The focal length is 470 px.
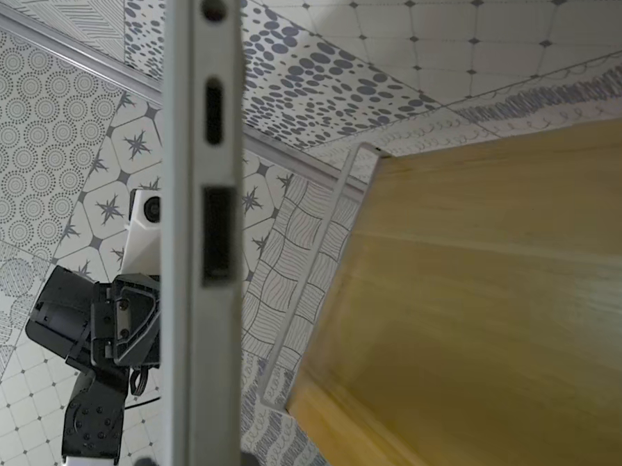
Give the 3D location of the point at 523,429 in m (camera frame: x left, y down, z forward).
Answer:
(-0.077, 0.070, 0.210)

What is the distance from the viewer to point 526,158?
0.865 ft

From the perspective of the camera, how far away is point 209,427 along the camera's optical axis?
0.061 m

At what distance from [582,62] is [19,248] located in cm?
75.3

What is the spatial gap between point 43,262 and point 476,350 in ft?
2.311

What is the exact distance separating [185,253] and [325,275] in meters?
0.860

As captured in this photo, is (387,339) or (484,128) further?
(484,128)

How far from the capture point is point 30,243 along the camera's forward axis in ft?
2.307

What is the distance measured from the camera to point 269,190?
0.867 metres

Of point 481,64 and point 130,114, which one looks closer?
point 481,64

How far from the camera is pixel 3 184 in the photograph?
682 mm

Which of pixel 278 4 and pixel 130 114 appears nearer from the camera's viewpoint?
pixel 278 4

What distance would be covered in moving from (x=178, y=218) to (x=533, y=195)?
8.89 inches

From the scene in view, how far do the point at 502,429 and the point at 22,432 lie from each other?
0.787m

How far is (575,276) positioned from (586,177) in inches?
1.63

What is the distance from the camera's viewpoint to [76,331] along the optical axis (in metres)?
0.420

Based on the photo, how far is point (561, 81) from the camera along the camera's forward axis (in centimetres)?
39.6

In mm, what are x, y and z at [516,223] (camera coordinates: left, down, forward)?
(-92, -5, 253)

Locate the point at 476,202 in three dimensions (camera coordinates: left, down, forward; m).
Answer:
(-0.084, -0.016, 0.284)

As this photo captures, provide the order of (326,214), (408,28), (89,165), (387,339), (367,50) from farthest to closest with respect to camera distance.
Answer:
1. (326,214)
2. (89,165)
3. (367,50)
4. (408,28)
5. (387,339)

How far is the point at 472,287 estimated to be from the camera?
26.0cm

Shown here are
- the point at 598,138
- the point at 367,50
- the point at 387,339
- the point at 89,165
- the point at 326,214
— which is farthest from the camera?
the point at 326,214

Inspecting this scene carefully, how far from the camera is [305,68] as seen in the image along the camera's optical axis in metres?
0.521
